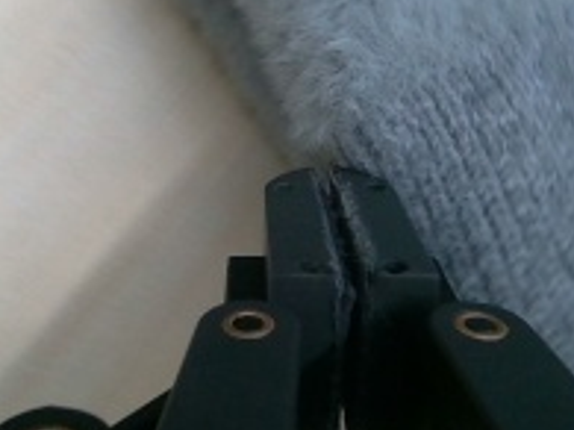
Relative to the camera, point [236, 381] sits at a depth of 0.064 meters.
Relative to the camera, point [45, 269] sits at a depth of 0.133 meters.
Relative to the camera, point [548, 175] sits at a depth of 0.123 meters.
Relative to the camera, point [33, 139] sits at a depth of 0.139 meters.
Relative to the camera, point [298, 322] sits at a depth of 0.073 meters.
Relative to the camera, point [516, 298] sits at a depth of 0.111 meters.
